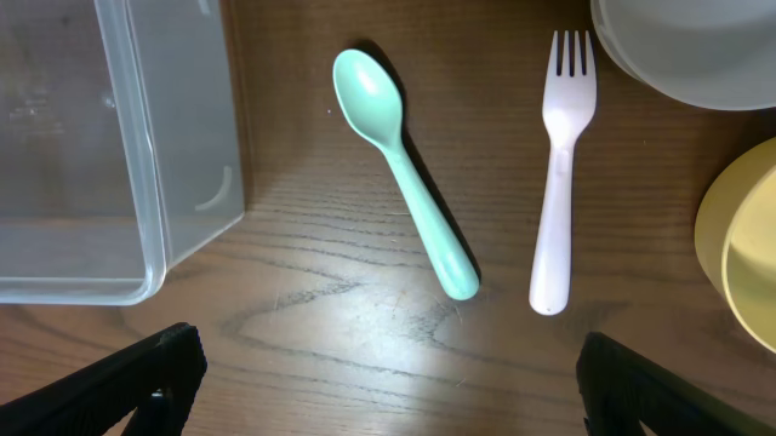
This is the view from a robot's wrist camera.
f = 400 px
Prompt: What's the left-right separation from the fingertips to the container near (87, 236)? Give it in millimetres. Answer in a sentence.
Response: To be in line with the container near (87, 236), the fingertips should slide 215 millimeters left.

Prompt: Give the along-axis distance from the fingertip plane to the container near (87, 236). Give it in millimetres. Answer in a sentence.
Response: The fingertips would come level with the container near (87, 236) after a forward move of 177 millimeters.

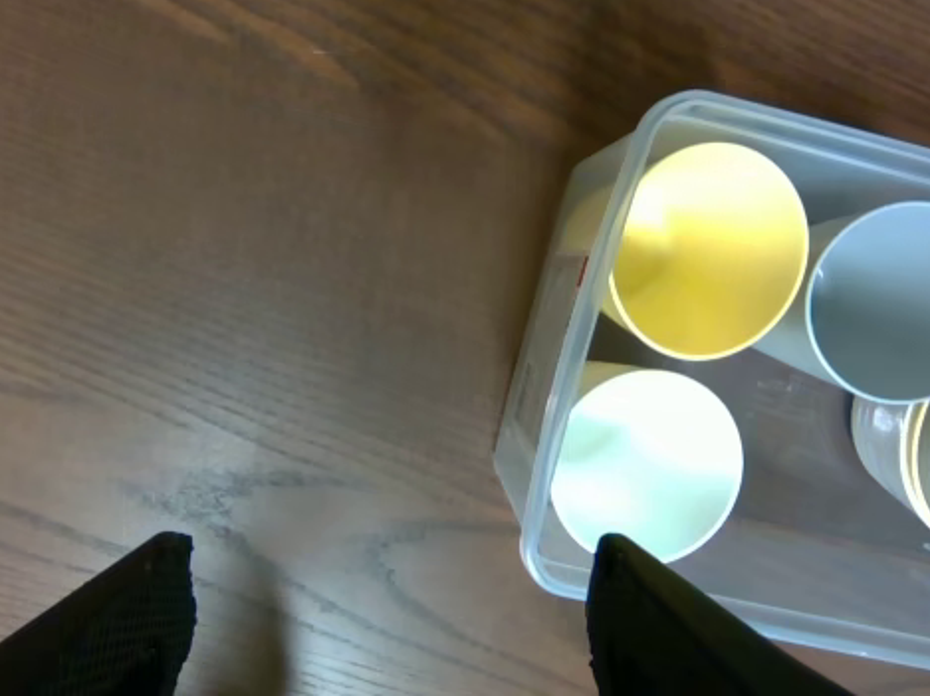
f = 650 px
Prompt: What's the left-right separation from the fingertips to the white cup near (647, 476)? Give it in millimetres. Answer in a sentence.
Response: To be in line with the white cup near (647, 476), the fingertips should slide 102 millimeters right.

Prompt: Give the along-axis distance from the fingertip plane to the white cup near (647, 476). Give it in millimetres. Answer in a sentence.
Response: The fingertips would come level with the white cup near (647, 476) after a forward move of 127 millimeters.

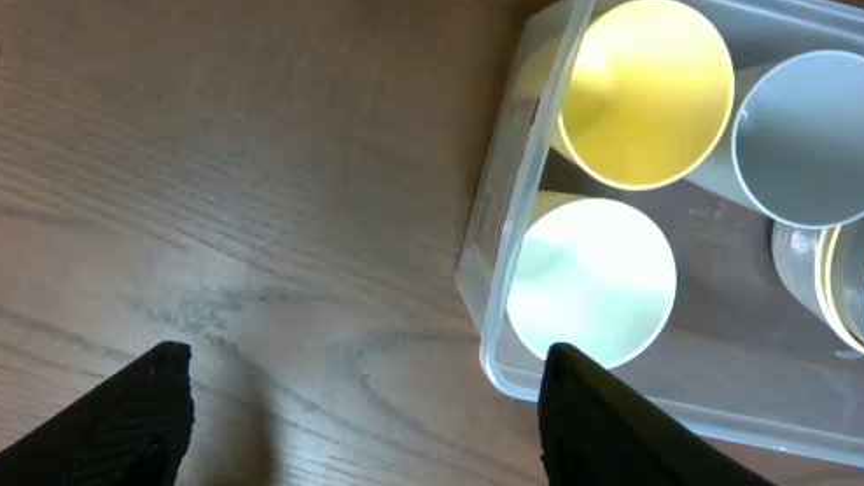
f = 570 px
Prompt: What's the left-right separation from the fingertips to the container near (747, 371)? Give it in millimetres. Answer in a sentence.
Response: To be in line with the container near (747, 371), the fingertips should slide 245 millimeters right.

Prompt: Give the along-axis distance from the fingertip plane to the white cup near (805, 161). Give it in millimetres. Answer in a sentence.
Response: The fingertips would come level with the white cup near (805, 161) after a forward move of 175 millimeters.

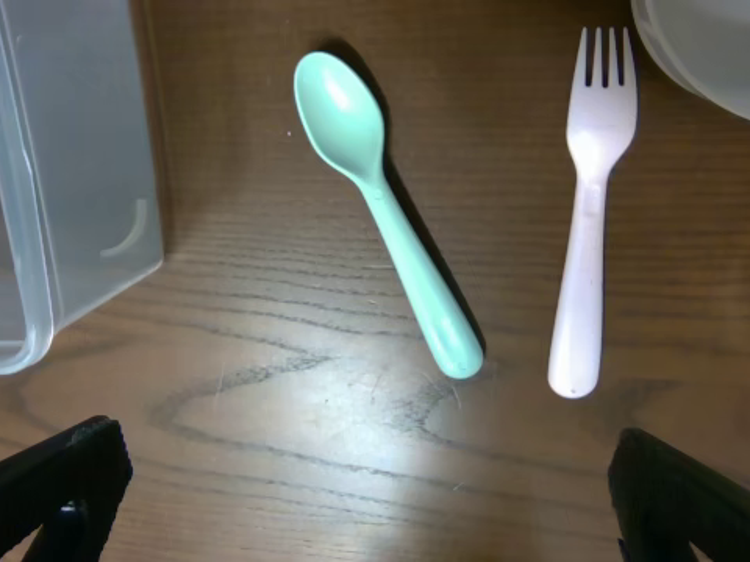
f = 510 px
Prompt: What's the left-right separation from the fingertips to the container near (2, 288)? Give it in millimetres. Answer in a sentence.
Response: To be in line with the container near (2, 288), the fingertips should slide 198 millimeters left.

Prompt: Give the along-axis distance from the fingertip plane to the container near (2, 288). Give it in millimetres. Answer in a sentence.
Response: The fingertips would come level with the container near (2, 288) after a forward move of 176 millimeters.

